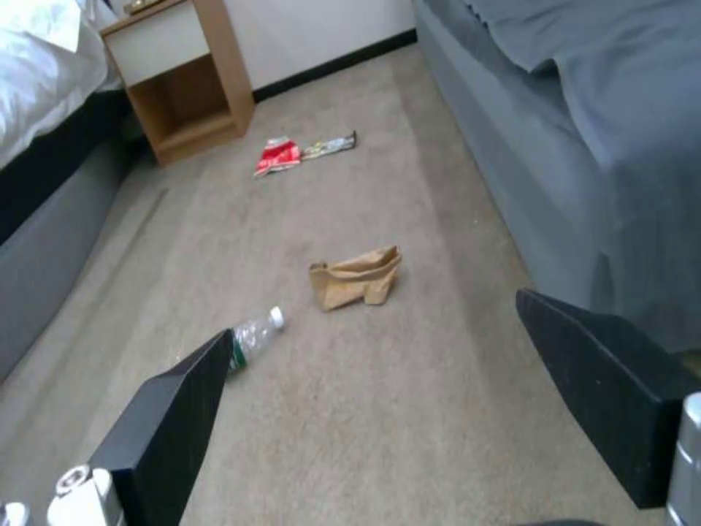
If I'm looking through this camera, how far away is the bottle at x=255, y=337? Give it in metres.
The depth is 0.685 metres.
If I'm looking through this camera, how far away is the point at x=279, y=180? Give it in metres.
The depth is 1.155 metres.
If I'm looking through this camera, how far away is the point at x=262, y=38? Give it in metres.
The depth is 1.634 metres.
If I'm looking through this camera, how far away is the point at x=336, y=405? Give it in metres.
The depth is 0.578 metres.
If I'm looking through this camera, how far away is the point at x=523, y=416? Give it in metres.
The depth is 0.487 metres.
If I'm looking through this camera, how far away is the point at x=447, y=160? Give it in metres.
The depth is 0.948 metres.
